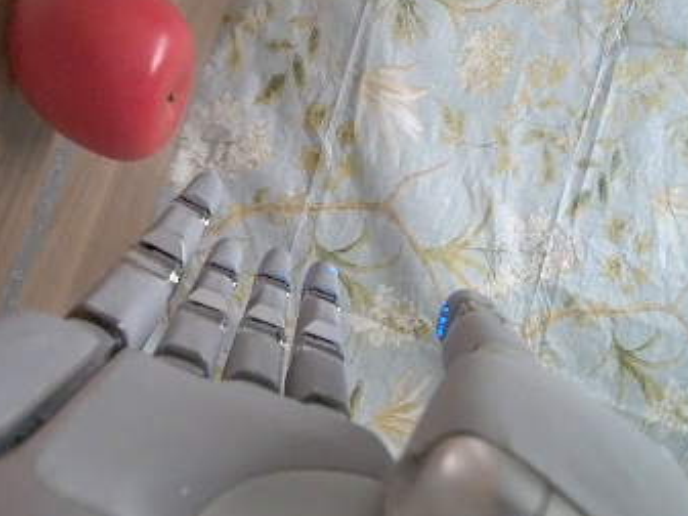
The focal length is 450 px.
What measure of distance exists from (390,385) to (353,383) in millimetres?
48

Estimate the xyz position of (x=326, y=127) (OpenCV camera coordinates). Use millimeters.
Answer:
(-25, -146, 564)

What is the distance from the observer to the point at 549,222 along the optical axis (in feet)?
2.092

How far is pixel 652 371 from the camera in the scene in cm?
67.1

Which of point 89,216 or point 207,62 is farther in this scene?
point 207,62

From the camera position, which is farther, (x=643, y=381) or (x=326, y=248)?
(x=643, y=381)

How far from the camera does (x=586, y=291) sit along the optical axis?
2.129ft

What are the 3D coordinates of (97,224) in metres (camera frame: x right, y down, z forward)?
(-0.204, -0.026, 0.354)

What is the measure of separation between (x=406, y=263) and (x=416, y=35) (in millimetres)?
258

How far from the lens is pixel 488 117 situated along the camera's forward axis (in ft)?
2.020

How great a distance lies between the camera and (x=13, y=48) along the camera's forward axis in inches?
7.06

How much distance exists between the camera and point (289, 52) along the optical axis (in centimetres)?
55.8

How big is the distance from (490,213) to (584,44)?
24.4 centimetres

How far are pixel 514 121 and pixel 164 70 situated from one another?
1.733 ft

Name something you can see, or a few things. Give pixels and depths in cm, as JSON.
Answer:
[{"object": "red apple", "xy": [99, 60], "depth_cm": 17.7}]

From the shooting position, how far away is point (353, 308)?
576 mm

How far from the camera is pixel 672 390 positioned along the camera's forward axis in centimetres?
67.8
